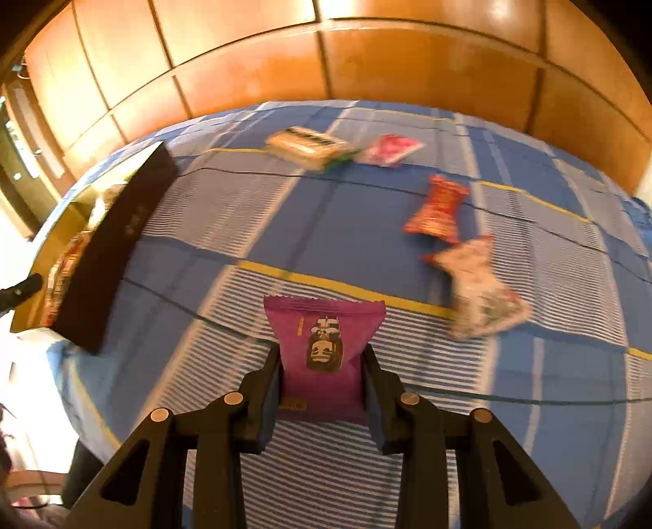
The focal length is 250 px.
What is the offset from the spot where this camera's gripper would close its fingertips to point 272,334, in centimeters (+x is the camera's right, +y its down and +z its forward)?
(-2.8, -0.8, 0.9)

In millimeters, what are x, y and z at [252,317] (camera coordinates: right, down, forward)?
(-41, 20, 146)

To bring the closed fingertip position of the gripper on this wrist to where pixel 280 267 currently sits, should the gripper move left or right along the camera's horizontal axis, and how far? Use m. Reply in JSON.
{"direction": "left", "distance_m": 0.028}

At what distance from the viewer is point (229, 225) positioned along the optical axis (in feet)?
0.640

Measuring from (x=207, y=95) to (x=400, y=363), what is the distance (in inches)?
25.44

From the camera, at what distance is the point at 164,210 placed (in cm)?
22.8

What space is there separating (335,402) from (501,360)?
97 mm

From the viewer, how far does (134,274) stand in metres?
0.181

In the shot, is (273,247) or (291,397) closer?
(291,397)

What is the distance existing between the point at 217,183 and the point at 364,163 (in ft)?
0.504

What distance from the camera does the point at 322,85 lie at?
1.189ft

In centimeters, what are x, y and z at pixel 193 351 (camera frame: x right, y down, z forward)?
(-7.8, 4.1, 13.6)

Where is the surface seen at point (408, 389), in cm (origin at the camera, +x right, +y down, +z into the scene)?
(4.4, 5.2, 11.2)

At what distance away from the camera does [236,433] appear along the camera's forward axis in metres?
0.063

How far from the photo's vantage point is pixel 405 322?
5.25 inches

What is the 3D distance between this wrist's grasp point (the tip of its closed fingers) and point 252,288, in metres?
0.063

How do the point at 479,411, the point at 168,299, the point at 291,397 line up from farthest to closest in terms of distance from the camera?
1. the point at 168,299
2. the point at 291,397
3. the point at 479,411

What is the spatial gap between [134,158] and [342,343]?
1.239 feet

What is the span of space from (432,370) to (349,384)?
5.2 cm

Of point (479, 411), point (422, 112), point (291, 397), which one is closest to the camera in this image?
point (479, 411)

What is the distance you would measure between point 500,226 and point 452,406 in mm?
150

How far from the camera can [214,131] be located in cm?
33.9

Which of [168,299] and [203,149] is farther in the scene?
[203,149]

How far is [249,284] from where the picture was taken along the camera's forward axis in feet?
0.521

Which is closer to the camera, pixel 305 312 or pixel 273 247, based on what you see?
pixel 305 312

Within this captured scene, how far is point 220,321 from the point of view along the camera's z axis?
0.479ft

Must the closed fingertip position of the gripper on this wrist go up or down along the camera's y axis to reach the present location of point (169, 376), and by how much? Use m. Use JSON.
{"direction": "down", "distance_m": 0.020}
